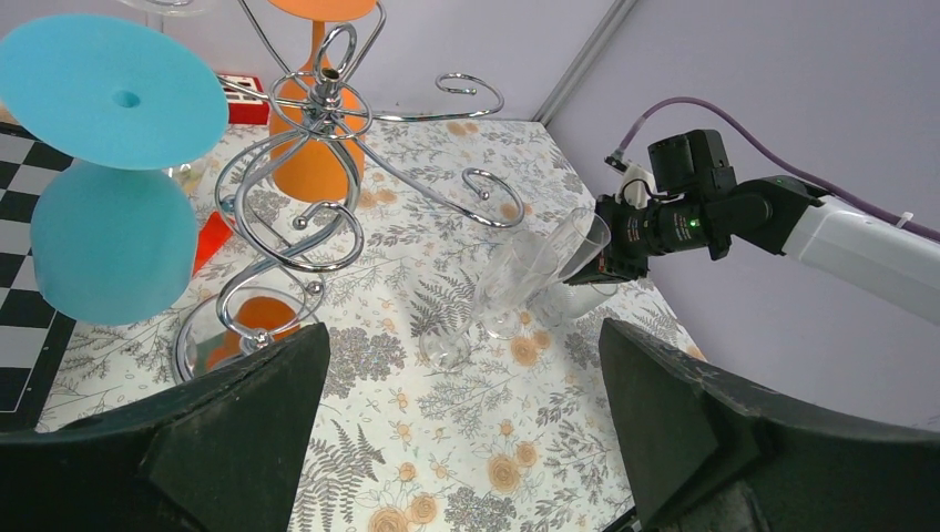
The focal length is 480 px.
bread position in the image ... no bread visible
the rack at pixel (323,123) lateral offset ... left 83 millimetres
